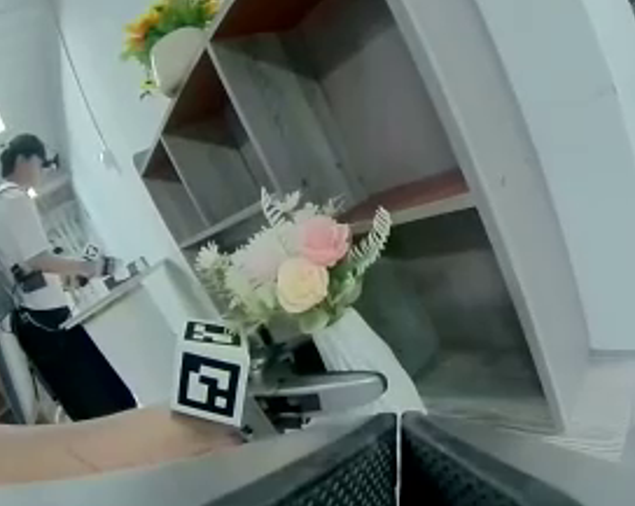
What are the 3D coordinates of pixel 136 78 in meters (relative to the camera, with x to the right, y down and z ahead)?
(-0.554, -0.506, 0.979)

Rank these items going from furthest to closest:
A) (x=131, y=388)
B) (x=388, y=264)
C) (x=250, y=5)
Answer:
1. (x=131, y=388)
2. (x=388, y=264)
3. (x=250, y=5)

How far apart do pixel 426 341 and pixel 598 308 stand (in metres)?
0.262

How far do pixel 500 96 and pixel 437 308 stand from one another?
0.317 metres

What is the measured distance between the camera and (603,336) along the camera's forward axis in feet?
0.992

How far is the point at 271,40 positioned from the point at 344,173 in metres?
0.194

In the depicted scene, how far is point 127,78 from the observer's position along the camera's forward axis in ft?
3.407

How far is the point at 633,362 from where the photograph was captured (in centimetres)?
27.5

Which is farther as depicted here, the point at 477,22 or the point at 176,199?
the point at 176,199

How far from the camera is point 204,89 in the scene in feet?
1.698

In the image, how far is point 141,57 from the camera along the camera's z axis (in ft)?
1.668

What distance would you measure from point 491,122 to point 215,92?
1.526ft

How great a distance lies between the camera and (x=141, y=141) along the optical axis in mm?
1181

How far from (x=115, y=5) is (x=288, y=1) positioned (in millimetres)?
901

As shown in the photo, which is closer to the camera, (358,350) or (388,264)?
(358,350)

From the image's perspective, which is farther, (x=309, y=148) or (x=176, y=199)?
(x=176, y=199)

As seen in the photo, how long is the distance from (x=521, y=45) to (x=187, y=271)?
4.835 feet

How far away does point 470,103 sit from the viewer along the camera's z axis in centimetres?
22.0

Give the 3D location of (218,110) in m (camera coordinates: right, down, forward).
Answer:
(-0.194, -0.265, 0.653)

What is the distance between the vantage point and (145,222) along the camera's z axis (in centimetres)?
163.5

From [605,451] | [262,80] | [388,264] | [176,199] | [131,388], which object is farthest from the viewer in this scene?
[131,388]

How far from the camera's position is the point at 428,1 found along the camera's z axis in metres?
0.206

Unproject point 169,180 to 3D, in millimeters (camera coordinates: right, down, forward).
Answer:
(-381, -181, 898)
